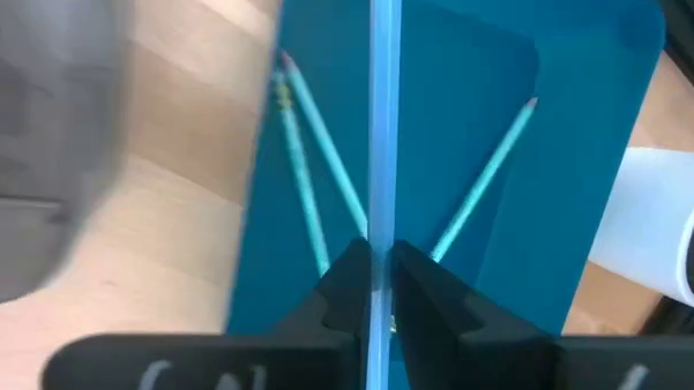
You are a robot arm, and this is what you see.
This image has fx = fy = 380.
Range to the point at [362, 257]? Approximately 8.9 centimetres.
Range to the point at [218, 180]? Approximately 20.5 centimetres.
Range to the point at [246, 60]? Approximately 19.5 centimetres.
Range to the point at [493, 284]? Approximately 25.7 centimetres.
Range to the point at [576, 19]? Approximately 20.6 centimetres.
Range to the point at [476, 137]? Approximately 24.2 centimetres.
